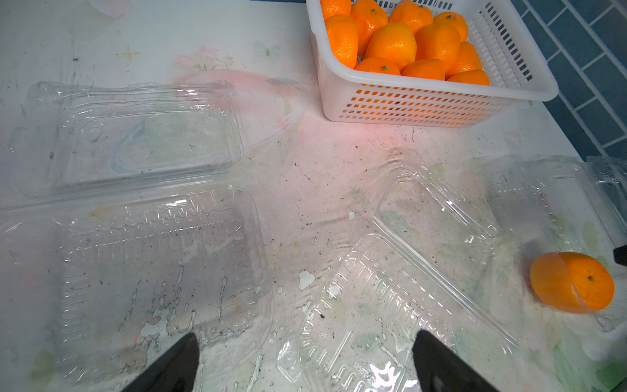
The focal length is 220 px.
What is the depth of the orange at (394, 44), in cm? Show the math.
Real span ~ 6.6 cm
Edges: (373, 35), (415, 53)
Span in the image = sqrt((415 - 373)**2 + (53 - 35)**2) = 46 px
Depth = focal length * real span / span in the image = 220 * 6.6 / 46 = 31.6 cm
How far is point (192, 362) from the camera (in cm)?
8.6
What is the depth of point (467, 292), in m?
0.293
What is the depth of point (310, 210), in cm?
28.3
